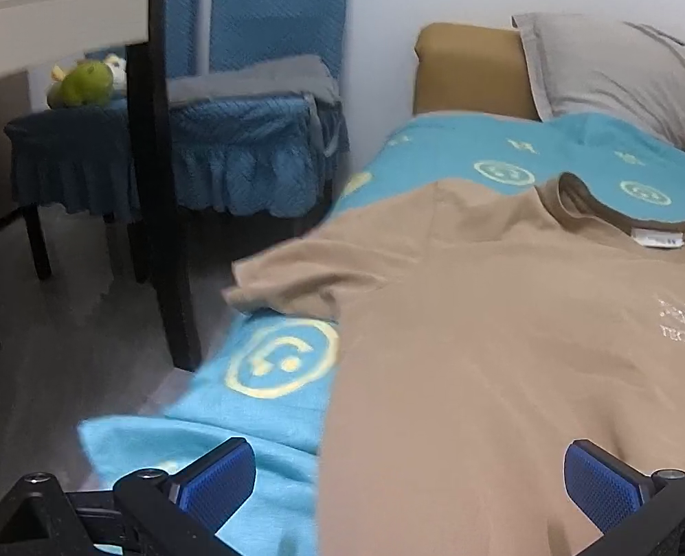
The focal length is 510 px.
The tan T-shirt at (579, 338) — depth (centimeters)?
around 28.6 cm
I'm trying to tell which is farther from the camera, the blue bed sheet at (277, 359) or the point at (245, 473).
the blue bed sheet at (277, 359)
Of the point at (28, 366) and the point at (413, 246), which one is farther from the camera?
the point at (28, 366)
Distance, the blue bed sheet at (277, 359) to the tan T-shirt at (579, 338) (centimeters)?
around 18.6 cm
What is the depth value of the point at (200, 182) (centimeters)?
around 99.3 cm
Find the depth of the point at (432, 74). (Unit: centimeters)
around 103.5 cm
